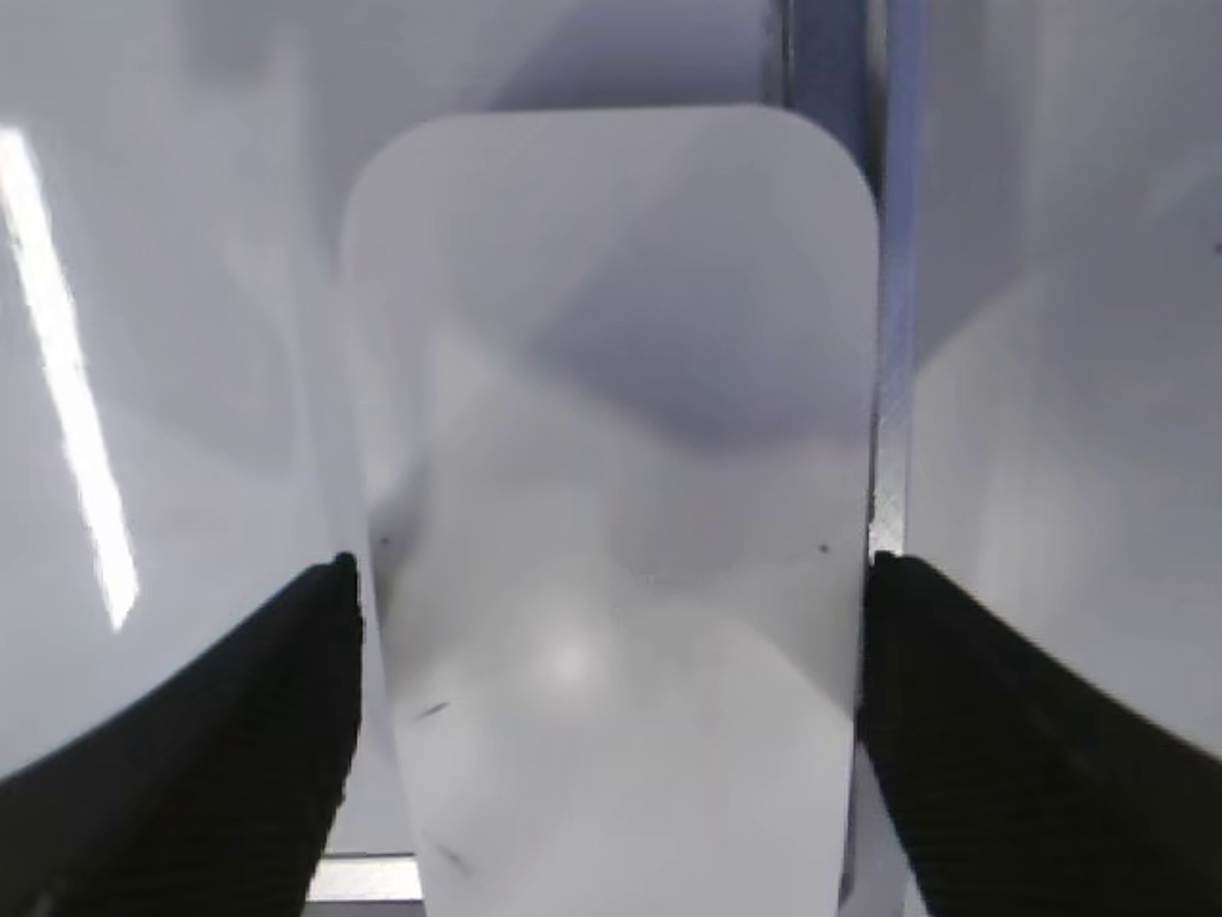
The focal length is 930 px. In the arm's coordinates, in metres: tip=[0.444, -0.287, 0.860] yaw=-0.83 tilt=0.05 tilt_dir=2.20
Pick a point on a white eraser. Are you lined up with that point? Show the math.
White eraser: at (611, 497)
Spot straight below the gripper: (606, 620)
Error right in the picture ~ 0.001 m
Error up in the picture ~ 0.018 m
Picture right, in the arm's axes = (cos(yaw), sin(yaw)) = (cos(-0.83), sin(-0.83)) = (0.675, -0.738)
Picture up, in the arm's axes = (-sin(yaw), cos(yaw)) = (0.738, 0.675)
Move = error right * picture right + error up * picture up = 0.001 * (0.675, -0.738) + 0.018 * (0.738, 0.675) = (0.014, 0.011) m
New position = tip + move = (0.444, -0.287) + (0.014, 0.011) = (0.458, -0.276) m
Distance to move = sqrt(0.014**2 + 0.011**2) = 0.018 m
Lined up (within 0.02 m)? 0.018 < 0.02, so yes
